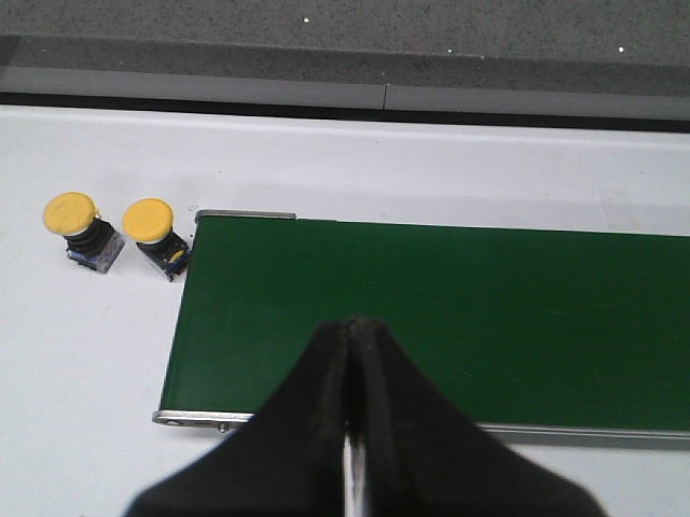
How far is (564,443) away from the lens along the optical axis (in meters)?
0.406

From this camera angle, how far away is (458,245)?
40.8 cm

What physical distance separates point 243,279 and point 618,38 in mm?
400

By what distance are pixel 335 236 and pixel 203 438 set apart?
0.182 metres

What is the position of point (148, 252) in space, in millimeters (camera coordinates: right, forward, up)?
(-160, 429, -14)

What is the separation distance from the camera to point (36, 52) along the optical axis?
1.602 ft

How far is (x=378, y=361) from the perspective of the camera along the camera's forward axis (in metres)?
0.096

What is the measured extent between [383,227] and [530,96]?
23.1 centimetres

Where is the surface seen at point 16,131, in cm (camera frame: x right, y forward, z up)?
(-33.1, 53.6, 10.3)

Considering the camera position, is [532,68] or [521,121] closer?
[532,68]

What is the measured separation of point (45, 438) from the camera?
39.6 cm

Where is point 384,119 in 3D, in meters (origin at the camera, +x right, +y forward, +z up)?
(0.041, 0.559, 0.122)

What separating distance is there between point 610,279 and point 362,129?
10.88 inches

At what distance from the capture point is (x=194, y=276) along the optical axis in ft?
1.285

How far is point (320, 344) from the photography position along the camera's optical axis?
0.105 meters

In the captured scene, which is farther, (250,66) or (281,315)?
(250,66)

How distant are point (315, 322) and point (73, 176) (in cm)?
30.0

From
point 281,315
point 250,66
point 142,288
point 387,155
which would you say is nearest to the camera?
point 281,315

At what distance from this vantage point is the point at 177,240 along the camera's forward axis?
436 mm

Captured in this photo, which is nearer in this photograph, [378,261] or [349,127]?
[378,261]

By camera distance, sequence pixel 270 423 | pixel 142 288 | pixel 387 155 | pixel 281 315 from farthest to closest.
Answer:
pixel 387 155
pixel 142 288
pixel 281 315
pixel 270 423

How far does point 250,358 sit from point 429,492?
31.8cm

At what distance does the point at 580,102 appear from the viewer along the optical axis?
1.747 ft
